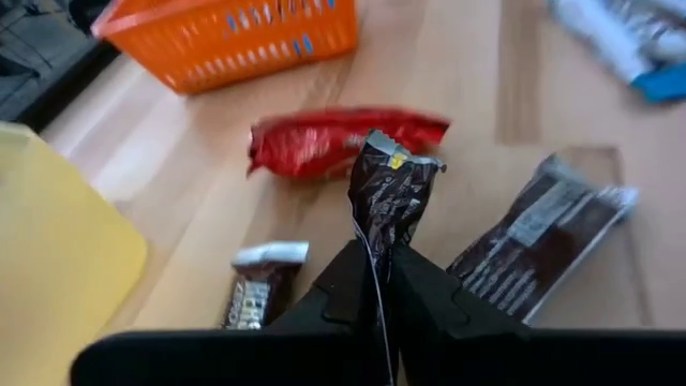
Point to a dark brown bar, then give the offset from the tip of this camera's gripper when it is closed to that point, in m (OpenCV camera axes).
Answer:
(388, 198), offset (0.003, -0.018, -0.003)

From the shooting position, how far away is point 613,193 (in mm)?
116

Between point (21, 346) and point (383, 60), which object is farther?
point (383, 60)

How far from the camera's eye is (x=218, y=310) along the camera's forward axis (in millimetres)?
133

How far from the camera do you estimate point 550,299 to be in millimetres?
105

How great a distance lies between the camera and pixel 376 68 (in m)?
0.20

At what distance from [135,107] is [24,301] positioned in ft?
0.56

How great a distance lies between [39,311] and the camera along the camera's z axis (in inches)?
4.62

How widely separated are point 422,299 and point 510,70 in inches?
5.64

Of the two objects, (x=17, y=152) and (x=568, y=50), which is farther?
(x=568, y=50)

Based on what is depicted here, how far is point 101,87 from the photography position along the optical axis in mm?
281

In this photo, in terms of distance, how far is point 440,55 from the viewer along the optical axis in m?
0.19

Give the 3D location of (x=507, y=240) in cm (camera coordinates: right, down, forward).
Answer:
(5.1, 1.4, 10.9)

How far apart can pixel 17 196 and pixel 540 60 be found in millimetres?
215

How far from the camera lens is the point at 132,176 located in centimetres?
19.9

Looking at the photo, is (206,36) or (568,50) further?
(206,36)

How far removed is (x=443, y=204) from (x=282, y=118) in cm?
7.7

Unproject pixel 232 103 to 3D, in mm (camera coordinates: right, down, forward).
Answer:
(-71, -58, 217)

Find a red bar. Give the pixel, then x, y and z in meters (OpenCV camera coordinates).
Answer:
(341, 140), at (-0.002, -0.023, 0.142)
